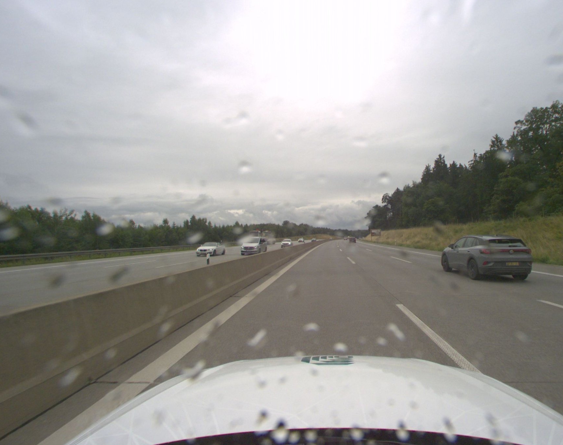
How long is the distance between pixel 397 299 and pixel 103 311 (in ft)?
19.8

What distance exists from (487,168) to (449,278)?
70116 millimetres

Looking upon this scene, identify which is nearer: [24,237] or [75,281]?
[75,281]

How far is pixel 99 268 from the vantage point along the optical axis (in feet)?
69.2

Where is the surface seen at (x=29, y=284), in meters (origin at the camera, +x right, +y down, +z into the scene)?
(-9.71, 2.45, 13.81)

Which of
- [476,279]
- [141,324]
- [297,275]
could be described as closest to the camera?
[141,324]

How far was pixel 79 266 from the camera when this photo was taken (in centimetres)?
2287

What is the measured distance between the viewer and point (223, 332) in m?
5.42

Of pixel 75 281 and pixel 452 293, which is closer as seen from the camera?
pixel 452 293

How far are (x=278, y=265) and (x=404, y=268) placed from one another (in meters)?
6.51

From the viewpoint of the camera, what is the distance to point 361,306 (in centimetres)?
680

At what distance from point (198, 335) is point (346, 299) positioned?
3739 millimetres

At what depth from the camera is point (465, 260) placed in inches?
438

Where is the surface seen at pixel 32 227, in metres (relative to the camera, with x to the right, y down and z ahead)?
(-45.15, 1.19, 65.34)

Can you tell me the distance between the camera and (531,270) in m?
8.07

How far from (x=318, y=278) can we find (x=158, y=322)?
7.51 m

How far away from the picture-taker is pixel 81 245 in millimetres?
73927

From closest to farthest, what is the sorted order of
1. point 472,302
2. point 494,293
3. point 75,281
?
point 472,302 → point 494,293 → point 75,281

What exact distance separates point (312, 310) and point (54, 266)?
75.8 feet

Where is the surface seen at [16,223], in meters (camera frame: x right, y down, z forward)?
(-44.47, 0.35, 60.87)

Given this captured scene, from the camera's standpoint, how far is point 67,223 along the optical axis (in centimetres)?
7060

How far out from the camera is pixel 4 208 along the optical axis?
59.9m
